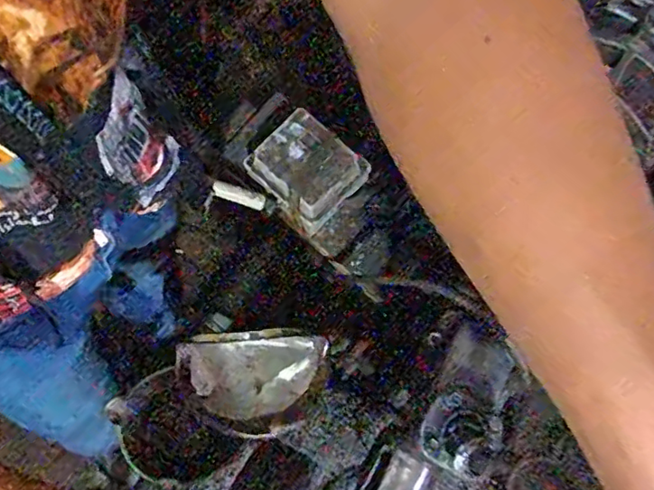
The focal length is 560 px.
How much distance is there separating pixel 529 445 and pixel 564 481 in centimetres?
4.3

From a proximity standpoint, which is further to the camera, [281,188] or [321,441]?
[281,188]

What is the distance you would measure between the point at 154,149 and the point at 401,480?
0.379 metres

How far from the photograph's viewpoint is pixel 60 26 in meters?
0.260

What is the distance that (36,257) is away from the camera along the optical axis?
0.452 m

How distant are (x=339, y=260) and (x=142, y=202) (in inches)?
10.72

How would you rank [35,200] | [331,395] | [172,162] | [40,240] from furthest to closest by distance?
[331,395]
[172,162]
[40,240]
[35,200]

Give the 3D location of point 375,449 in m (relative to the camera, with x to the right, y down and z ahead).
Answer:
(0.047, 0.201, 0.554)

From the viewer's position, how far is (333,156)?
68.7 centimetres

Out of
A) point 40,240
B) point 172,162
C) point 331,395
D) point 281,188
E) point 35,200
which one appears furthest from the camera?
point 281,188

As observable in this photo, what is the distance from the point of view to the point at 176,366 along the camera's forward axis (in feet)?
1.903

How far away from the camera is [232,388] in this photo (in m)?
0.569

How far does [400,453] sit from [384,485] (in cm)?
3.3

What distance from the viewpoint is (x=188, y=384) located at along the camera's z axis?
580 mm

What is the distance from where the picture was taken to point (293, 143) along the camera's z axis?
2.254 feet

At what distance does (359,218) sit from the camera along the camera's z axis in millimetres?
707

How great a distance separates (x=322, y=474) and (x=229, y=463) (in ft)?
0.312

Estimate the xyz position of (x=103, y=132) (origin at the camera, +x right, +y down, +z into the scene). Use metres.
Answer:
(-0.170, -0.086, 0.424)

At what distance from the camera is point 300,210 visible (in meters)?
0.685

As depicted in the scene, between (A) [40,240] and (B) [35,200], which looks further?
(A) [40,240]

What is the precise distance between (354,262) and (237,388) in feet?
0.718

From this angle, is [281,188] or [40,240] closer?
[40,240]

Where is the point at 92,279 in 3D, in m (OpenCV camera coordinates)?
(-0.237, 0.035, 0.561)
